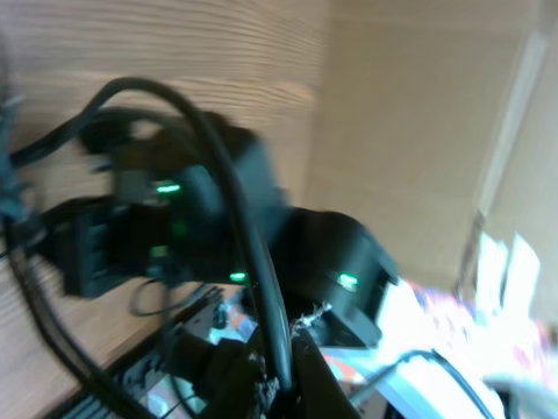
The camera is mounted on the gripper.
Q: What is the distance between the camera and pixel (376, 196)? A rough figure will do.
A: 96 cm.
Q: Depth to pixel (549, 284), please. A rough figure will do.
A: 84 cm.
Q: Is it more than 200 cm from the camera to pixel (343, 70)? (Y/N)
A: N.
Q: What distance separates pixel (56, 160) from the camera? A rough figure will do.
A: 36 cm.
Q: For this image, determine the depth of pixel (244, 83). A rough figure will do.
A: 63 cm.
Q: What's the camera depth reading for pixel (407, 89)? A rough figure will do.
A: 86 cm.
